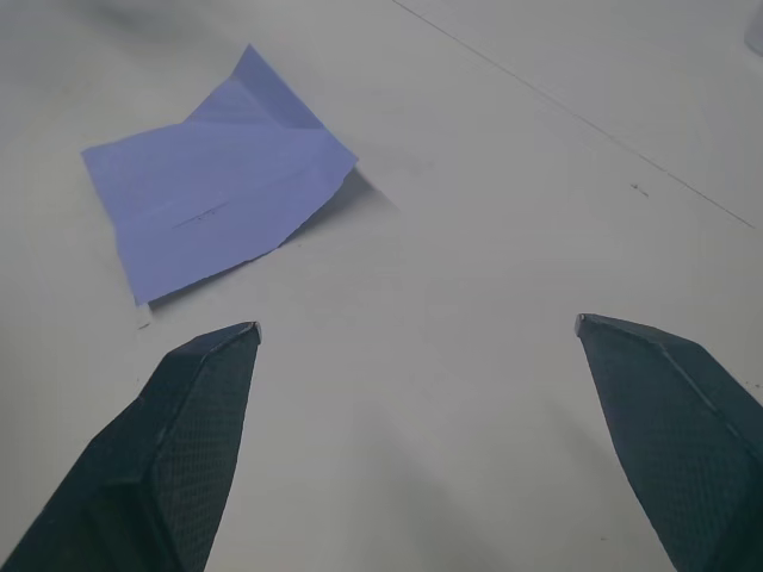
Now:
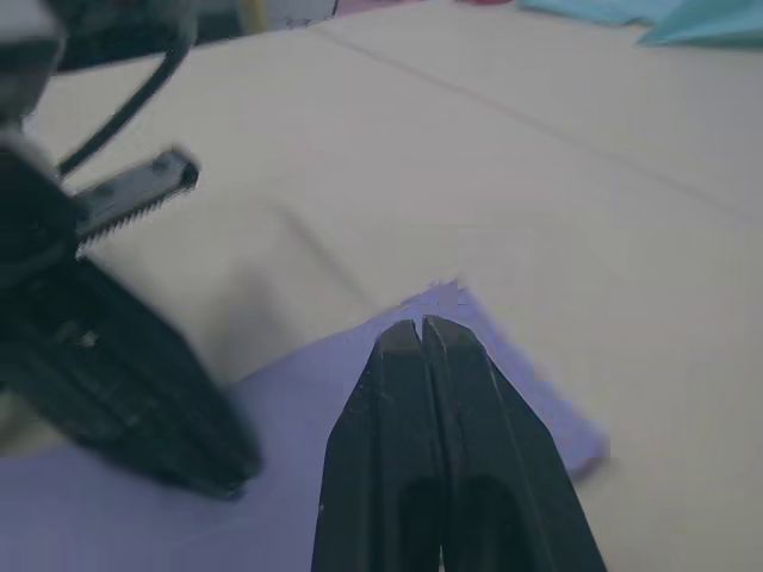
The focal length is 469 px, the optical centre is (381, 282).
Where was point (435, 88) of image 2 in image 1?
out of view
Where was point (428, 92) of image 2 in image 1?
out of view
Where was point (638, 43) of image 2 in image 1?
out of view
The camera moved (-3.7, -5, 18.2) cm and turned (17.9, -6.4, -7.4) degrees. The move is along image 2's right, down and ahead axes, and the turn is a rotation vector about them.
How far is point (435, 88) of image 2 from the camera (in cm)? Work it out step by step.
In image 1: out of view, so can't triangulate
Estimated depth ≈ 38.4 cm
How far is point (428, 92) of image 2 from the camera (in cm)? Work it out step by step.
In image 1: out of view, so can't triangulate
Estimated depth ≈ 37.7 cm
